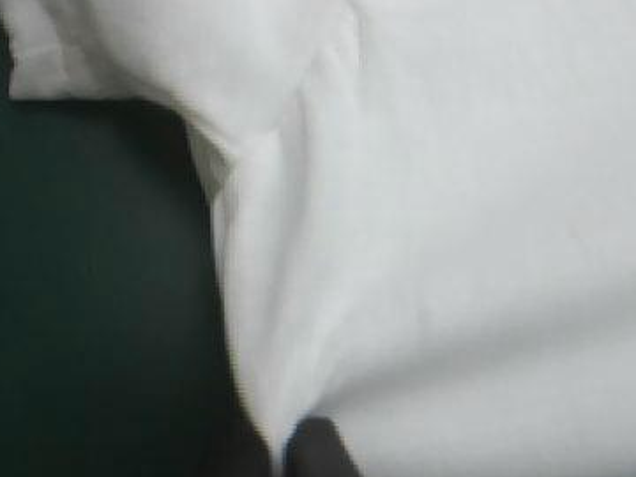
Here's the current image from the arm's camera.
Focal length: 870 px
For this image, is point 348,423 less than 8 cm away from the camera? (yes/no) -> No
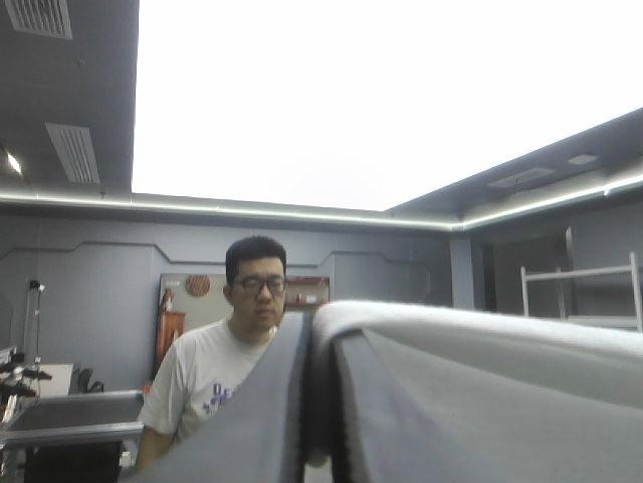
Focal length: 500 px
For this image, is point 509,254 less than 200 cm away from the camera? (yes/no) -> No
